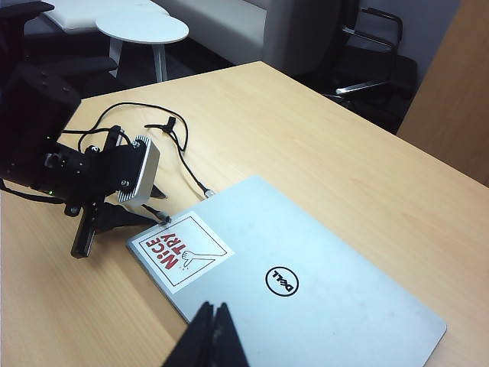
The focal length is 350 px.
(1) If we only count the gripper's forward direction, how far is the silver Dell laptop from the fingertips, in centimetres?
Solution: Around 20.5 cm.
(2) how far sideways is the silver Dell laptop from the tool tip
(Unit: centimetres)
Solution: 7.4 cm to the right.
